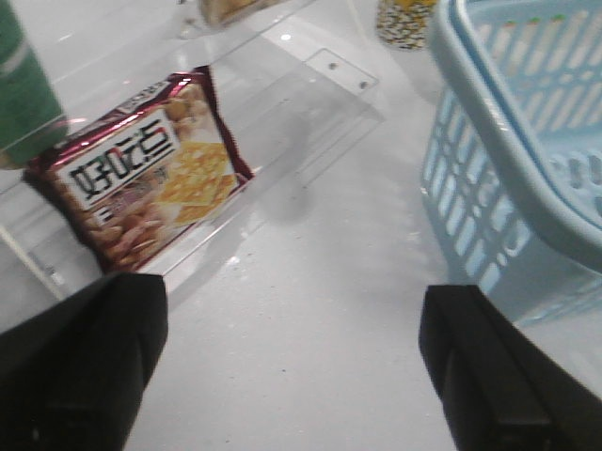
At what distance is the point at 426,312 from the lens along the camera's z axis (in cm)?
10.6

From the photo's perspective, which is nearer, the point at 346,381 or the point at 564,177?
the point at 346,381

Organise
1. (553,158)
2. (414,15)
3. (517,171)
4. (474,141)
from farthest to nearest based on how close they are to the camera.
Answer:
(414,15), (553,158), (474,141), (517,171)

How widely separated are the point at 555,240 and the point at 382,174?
0.248 meters

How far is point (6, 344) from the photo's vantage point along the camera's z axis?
2.99 inches

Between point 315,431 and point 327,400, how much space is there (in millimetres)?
22

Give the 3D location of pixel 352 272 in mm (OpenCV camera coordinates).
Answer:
(43, 57, 393)

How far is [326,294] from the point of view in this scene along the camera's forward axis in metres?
0.381

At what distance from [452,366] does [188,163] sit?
30.2cm

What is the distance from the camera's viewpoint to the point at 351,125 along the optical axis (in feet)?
1.601

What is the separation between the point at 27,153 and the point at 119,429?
0.286 meters

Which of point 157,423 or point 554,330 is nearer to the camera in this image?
point 157,423

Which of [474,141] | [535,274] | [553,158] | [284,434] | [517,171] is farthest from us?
[553,158]

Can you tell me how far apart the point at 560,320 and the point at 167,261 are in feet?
1.055

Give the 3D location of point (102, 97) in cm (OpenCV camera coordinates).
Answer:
(-21.5, -11.6, 50.3)

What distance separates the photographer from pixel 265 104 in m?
0.504

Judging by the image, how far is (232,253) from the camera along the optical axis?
0.402m

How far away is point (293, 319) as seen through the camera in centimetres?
36.9

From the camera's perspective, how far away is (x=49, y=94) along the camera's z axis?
1.025ft

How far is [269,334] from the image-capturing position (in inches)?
14.24

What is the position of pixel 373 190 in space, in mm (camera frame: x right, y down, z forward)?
(69, -14, 441)

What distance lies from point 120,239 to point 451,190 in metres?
0.254

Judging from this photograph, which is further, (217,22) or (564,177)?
(564,177)
